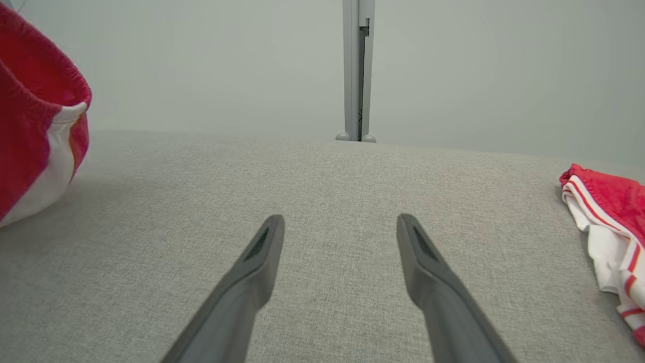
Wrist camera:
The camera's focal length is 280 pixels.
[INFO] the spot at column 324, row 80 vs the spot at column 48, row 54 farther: spot at column 324, row 80
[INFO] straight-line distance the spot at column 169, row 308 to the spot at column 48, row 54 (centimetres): 20
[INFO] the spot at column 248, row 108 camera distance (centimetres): 77
